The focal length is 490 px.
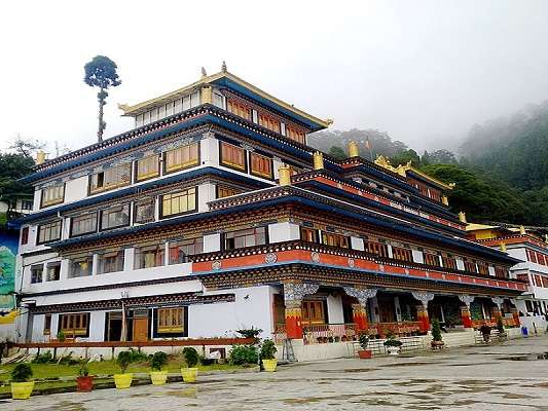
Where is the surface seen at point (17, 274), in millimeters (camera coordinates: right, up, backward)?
(-19330, -5240, -36937)

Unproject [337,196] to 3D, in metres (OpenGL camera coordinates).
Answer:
(4.05, 0.56, -31.03)

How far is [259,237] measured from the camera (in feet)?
82.3

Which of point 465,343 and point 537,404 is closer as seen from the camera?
point 537,404

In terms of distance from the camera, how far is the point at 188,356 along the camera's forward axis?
15.6m

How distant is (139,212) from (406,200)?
72.7 feet

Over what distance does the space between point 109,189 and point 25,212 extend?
66.9 feet

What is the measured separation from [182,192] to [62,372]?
11.6 meters

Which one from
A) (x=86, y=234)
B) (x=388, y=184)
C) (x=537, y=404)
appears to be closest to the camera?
(x=537, y=404)

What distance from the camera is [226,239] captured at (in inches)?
1034

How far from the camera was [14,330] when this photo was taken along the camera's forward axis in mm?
34809

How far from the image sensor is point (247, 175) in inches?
1169

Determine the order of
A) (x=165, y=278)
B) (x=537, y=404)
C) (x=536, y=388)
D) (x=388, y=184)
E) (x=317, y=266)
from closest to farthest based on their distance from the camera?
(x=537, y=404) < (x=536, y=388) < (x=317, y=266) < (x=165, y=278) < (x=388, y=184)

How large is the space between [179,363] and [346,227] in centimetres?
1215

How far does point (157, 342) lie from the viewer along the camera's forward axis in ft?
81.9

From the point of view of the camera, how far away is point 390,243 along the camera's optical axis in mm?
32319

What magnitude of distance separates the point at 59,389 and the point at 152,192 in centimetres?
1771

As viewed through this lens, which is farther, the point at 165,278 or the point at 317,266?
the point at 165,278

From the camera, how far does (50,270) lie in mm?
35083

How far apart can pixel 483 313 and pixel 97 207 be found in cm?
3480

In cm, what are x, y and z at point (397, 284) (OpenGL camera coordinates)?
(734, -468, -2904)

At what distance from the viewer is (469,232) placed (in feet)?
174

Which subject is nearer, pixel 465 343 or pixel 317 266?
pixel 317 266
